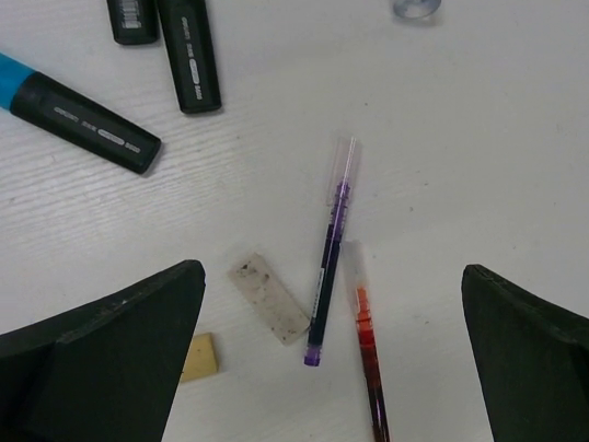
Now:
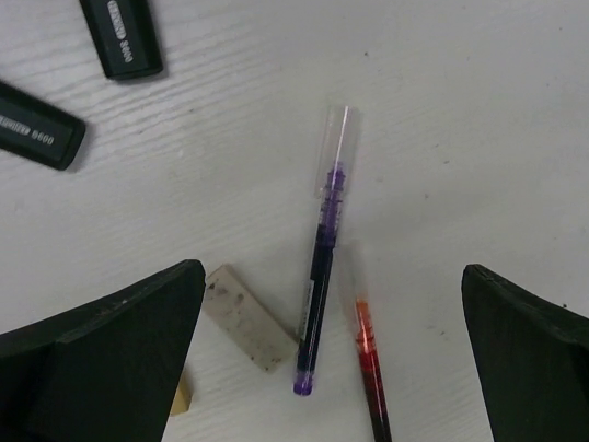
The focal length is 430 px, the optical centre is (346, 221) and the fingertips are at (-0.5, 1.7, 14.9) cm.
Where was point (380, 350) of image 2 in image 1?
[376, 330]
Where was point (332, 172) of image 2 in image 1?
[340, 184]
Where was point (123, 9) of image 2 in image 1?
[199, 64]
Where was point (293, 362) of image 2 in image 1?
[305, 336]
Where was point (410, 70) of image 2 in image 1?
[398, 116]
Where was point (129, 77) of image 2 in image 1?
[197, 110]
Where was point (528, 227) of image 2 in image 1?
[491, 237]
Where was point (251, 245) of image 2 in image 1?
[276, 237]
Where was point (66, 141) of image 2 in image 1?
[148, 151]
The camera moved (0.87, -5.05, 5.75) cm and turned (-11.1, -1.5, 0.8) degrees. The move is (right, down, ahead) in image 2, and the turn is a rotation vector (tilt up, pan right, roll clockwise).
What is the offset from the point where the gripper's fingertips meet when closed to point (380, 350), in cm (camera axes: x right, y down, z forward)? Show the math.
In image 1: (376, 330)
Lens distortion: small
With the camera's turn undone = (376, 330) rotated by (11.1, 1.5, -0.8) degrees = (387, 244)
Parallax in y = 244 - 350 = -106 px
Pixels from centre = 244 - 221 = 23 px
Depth = (focal length * move down - pixels from centre * move ahead) / parallax = (430 * (-5.05) - 23 * 5.75) / (-106) = (-2171.5 - 132.25) / (-106) = -2303.75 / (-106) = 21.7 cm
Right of the camera = (x - centre x) * depth / focal length = (380 - 346) * 21.7 / 430 = 1.7 cm
Down from the camera = (y - centre y) * depth / focal length = (350 - 221) * 21.7 / 430 = 6.5 cm
From the fingertips = (right, down, depth) - fingertips = (1.7, 6.5, 21.7) - (-0.5, 1.7, 14.9) = (2.2, 4.8, 6.8) cm
Between the fingers? no
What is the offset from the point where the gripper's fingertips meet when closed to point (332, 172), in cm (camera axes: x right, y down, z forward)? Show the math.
In image 1: (340, 184)
Lens distortion: small
With the camera's turn undone = (340, 184) rotated by (11.1, 1.5, -0.8) degrees = (350, 98)
Parallax in y = 98 - 172 = -74 px
Pixels from centre = 98 - 221 = -123 px
Depth = (focal length * move down - pixels from centre * move ahead) / parallax = (430 * (-5.05) - (-123) * 5.75) / (-74) = (-2171.5 - (-707.25)) / (-74) = -1464.25 / (-74) = 19.8 cm
Right of the camera = (x - centre x) * depth / focal length = (332 - 346) * 19.8 / 430 = -0.6 cm
Down from the camera = (y - centre y) * depth / focal length = (172 - 221) * 19.8 / 430 = -2.3 cm
From the fingertips = (right, down, depth) - fingertips = (-0.6, -2.3, 19.8) - (-0.5, 1.7, 14.9) = (-0.1, -4.0, 4.9) cm
Between the fingers? no
